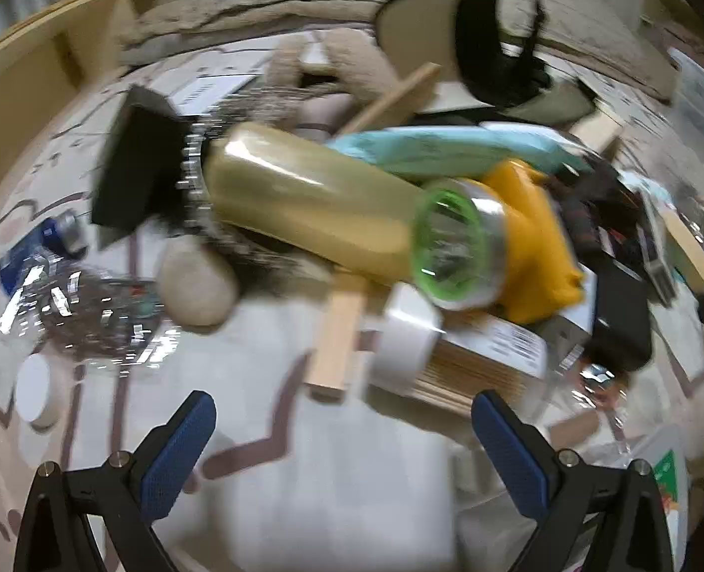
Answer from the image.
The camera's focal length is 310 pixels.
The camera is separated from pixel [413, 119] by 25 centimetres.
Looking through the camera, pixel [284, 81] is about 20 centimetres away.
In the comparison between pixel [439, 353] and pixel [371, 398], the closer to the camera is pixel [439, 353].
